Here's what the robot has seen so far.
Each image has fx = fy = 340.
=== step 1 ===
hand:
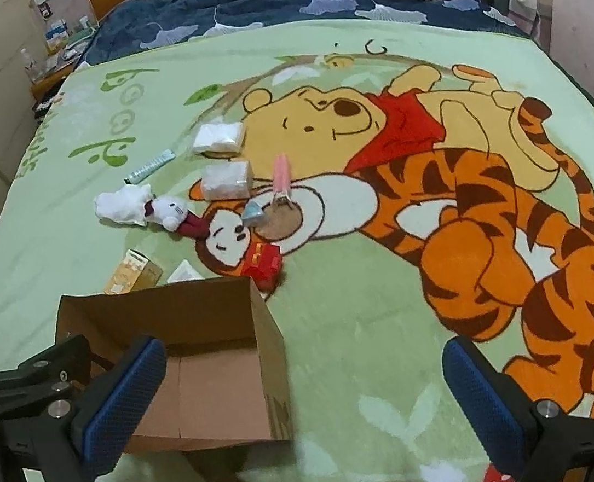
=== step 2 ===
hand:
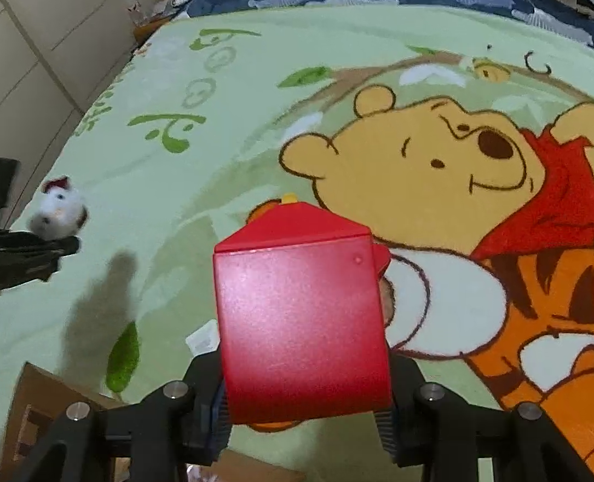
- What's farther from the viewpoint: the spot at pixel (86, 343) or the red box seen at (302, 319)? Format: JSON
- {"estimate": "spot at pixel (86, 343)"}
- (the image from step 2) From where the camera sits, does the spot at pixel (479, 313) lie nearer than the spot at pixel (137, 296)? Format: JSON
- {"estimate": true}
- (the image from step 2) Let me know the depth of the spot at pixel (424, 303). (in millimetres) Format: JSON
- {"estimate_mm": 311}
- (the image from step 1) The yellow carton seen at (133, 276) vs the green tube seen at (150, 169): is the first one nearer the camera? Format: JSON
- {"estimate": true}
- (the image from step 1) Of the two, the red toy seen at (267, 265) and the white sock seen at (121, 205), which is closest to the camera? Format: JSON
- {"estimate": "red toy"}
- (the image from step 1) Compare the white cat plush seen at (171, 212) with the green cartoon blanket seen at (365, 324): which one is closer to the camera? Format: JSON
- {"estimate": "green cartoon blanket"}
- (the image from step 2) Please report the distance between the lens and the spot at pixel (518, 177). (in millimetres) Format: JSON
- {"estimate_mm": 347}
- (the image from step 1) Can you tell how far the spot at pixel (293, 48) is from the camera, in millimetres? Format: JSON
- {"estimate_mm": 757}
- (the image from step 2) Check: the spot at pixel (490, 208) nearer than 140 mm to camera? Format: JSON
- {"estimate": false}
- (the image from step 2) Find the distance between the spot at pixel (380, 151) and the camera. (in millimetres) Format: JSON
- {"estimate_mm": 413}
